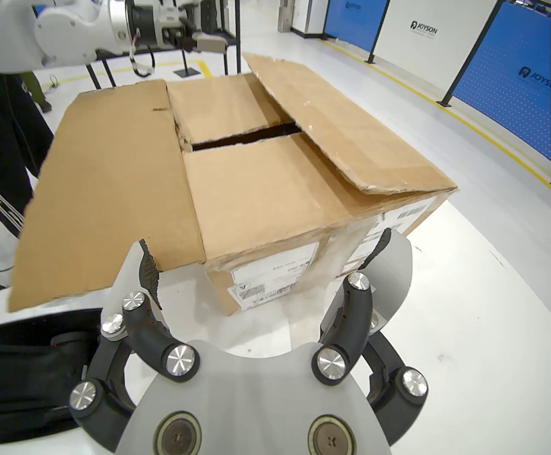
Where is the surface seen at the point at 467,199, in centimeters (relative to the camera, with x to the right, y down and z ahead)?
(145.1, -20.1, 134.8)

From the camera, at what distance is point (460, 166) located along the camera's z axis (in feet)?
5.089

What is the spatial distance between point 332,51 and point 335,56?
265mm

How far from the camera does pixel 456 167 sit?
60.61 inches

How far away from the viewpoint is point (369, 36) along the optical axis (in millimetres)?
2778

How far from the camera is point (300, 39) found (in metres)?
3.393

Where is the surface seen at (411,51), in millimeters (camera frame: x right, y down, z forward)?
(1880, -2206, 2325)

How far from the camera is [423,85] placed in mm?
2360

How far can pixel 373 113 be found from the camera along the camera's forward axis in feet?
6.566

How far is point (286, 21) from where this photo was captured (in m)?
3.610

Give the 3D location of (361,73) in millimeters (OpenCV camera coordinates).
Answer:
(1323, -2050, 2593)

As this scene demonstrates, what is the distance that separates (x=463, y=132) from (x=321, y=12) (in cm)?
333.2

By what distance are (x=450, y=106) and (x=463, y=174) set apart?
4.352 feet

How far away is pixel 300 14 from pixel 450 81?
9.636 ft

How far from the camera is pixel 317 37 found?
362.2 cm

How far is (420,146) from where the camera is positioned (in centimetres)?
169.1
